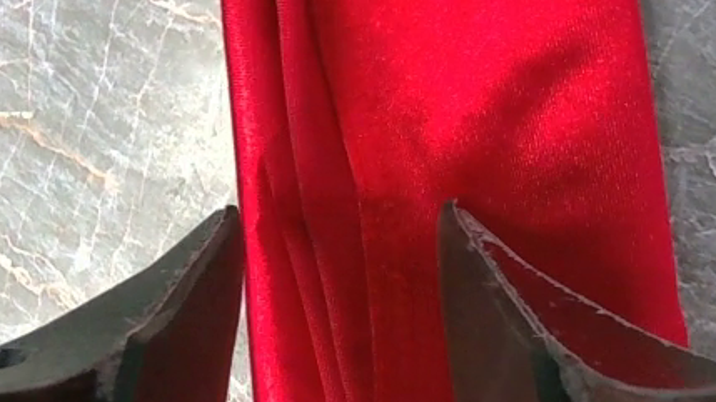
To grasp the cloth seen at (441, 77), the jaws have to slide right.
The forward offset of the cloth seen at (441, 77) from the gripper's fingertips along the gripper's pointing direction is 2.4 centimeters.
